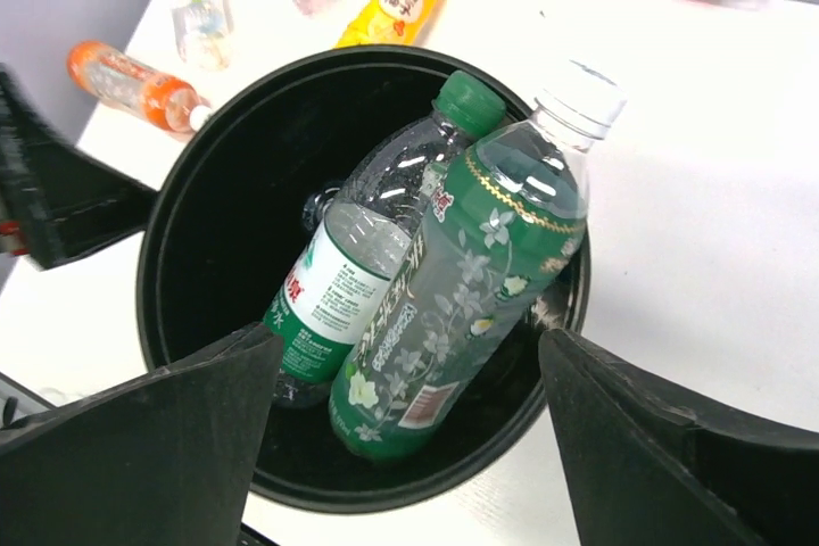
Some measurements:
Point to the green floral bottle, then give the depth in inches. It may not be in the frame, in which case answer 'unknown'. [455, 273], 7.8 in
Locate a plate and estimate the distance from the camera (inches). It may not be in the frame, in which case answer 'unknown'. unknown
Find the orange bottle and give the pixel. It may not be in the frame, in which case answer 'unknown'. [133, 82]
